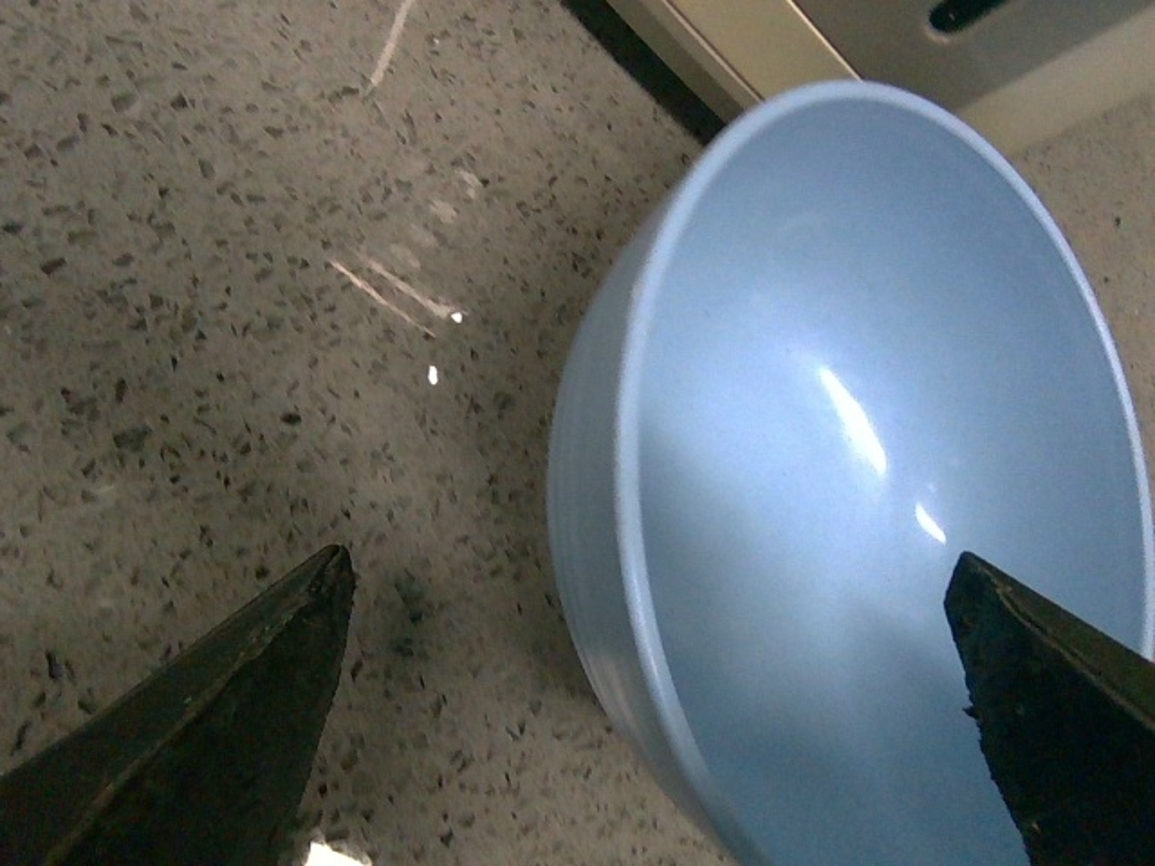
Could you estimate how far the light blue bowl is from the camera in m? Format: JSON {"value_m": 0.167}
